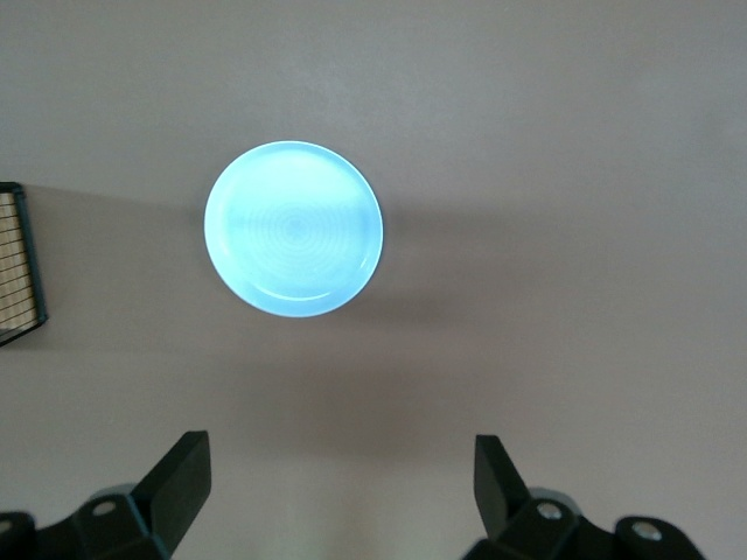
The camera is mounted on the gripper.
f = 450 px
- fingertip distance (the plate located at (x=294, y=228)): 14 inches.
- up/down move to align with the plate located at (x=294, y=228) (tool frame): 3 inches up.
